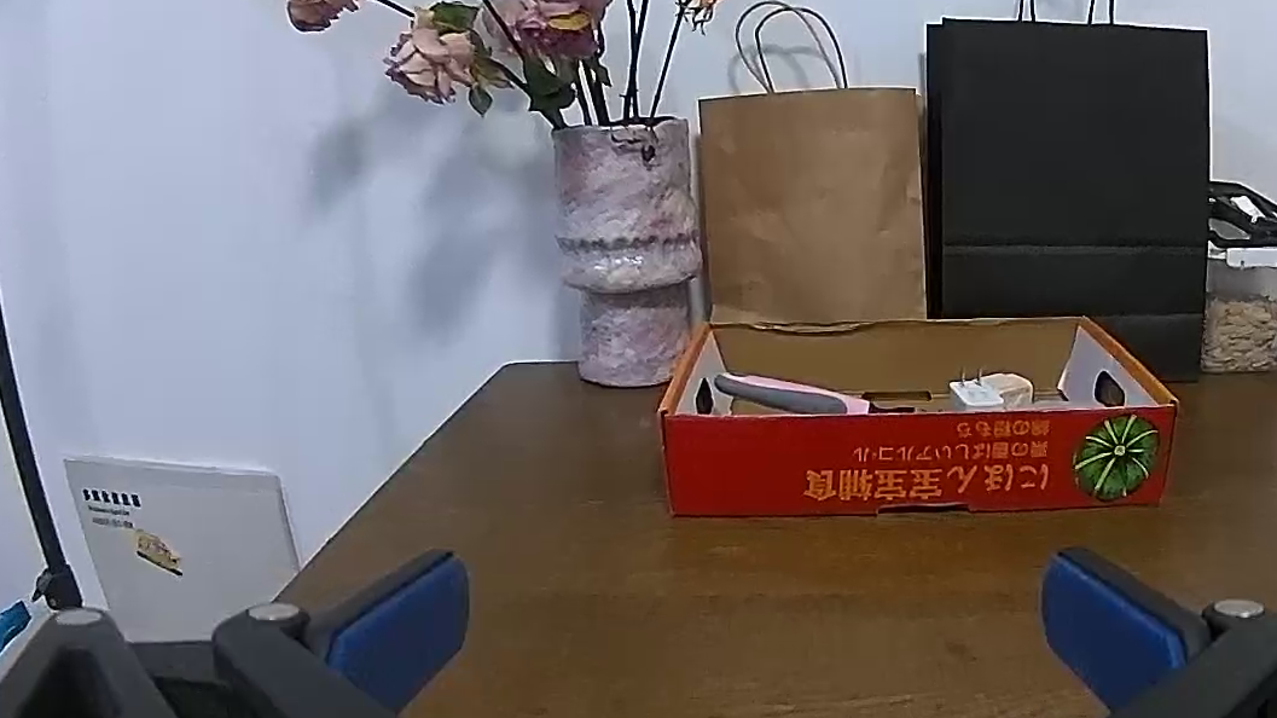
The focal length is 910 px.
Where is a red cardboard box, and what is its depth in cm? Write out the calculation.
Position in the image: (1095, 435)
Edge pixels: (660, 421), (1176, 411)
Size in the image = sqrt((1176 - 660)^2 + (421 - 411)^2) = 516 px
Real size: about 32.3 cm
Depth = focal length * real size / size in the image = 910 * 32.3 / 516 = 57.0 cm
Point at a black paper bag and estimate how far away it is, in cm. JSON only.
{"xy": [1067, 140], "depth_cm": 74.0}
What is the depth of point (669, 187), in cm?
78.3
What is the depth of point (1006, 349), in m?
0.749
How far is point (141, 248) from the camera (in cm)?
94.0
